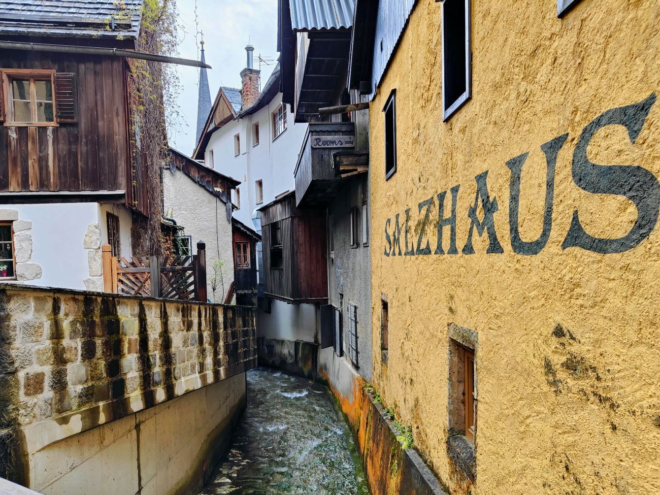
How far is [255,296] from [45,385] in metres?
14.4

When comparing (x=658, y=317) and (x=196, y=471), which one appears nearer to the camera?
(x=658, y=317)

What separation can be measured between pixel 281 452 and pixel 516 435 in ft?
23.8

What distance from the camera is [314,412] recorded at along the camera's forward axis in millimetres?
10941

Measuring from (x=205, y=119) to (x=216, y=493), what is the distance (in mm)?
32127

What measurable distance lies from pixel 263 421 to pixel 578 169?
10.4m

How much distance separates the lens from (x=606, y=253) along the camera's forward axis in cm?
172

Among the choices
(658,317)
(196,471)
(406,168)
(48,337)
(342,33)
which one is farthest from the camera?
(342,33)

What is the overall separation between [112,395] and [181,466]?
9.11 ft

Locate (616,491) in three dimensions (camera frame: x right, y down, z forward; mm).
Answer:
(1199, 1021, 1700)

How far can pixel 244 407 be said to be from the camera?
11182 mm

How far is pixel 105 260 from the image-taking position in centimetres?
726

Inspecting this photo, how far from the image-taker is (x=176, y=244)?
1374 cm

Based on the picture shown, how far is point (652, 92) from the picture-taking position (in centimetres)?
150

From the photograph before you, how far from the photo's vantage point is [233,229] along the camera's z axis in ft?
57.5

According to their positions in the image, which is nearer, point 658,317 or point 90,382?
point 658,317

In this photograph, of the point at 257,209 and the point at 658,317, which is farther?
the point at 257,209

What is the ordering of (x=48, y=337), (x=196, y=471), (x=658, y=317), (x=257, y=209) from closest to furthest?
(x=658, y=317) → (x=48, y=337) → (x=196, y=471) → (x=257, y=209)

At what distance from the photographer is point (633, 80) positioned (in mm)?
1576

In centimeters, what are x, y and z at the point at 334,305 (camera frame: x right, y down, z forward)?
(13, 165, 1153)

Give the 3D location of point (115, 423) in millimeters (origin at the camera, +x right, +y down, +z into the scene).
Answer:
(-2437, 1996, 4536)

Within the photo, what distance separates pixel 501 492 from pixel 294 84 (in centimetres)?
1282

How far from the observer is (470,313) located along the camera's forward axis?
319cm
